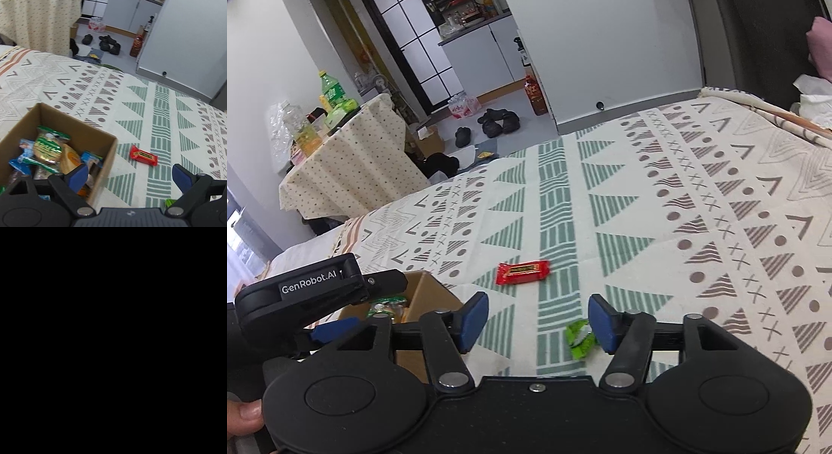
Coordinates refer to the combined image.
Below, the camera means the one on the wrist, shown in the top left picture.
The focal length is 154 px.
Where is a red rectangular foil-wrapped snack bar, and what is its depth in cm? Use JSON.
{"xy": [144, 156], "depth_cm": 32.1}
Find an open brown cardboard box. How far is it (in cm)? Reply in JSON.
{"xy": [99, 153], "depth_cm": 25.2}
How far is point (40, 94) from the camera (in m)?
0.359
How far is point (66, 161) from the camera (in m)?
0.215
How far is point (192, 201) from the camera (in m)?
0.066
